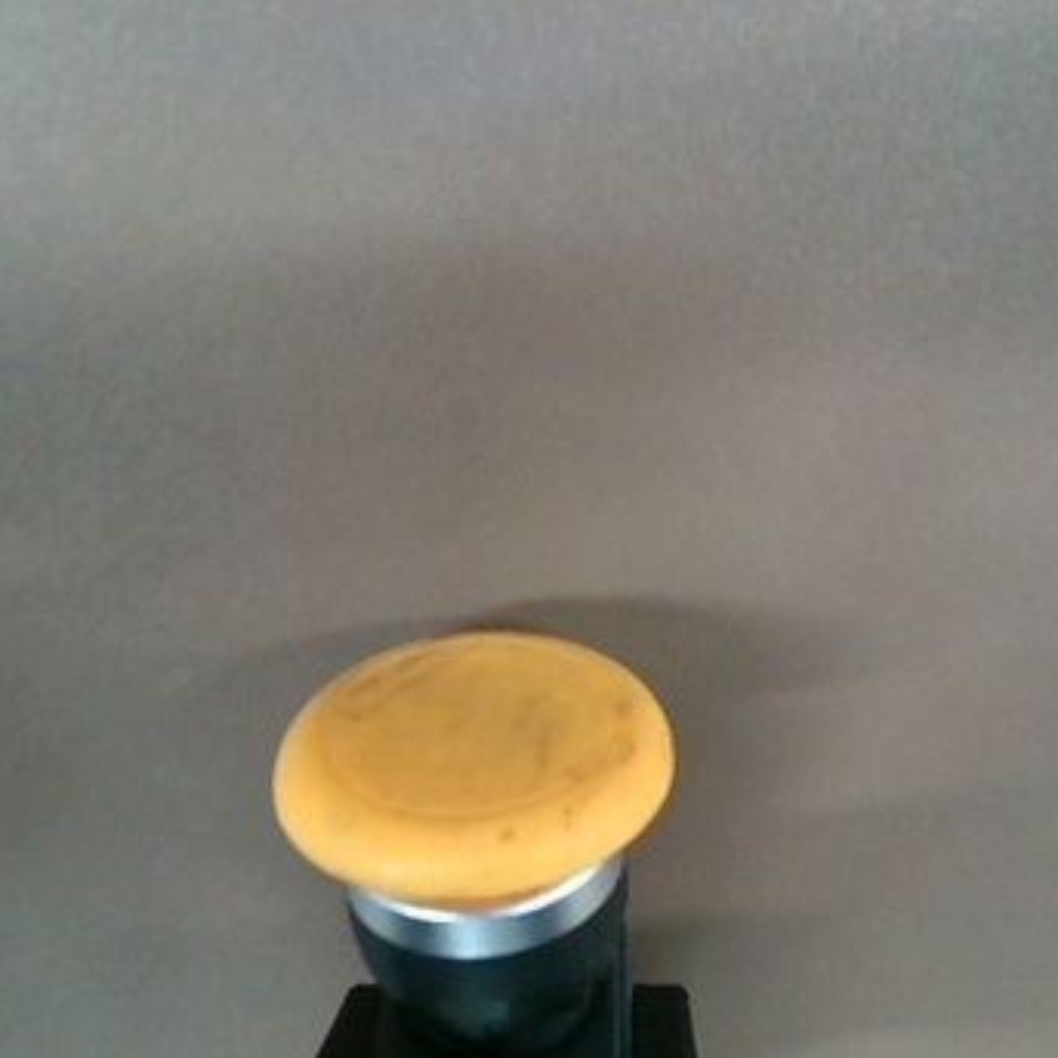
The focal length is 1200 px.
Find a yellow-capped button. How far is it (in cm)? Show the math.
Location: (476, 766)
Edges: (276, 771), (670, 771)
Size in the image = 670 - 276 = 394 px
Actual size ≈ 3.9 cm
Distance = focal length * actual size / size in the image = 1200 * 3.9 / 394 = 11.9 cm
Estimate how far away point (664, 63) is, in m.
0.117
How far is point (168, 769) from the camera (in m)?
0.149
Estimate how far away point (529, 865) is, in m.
0.111
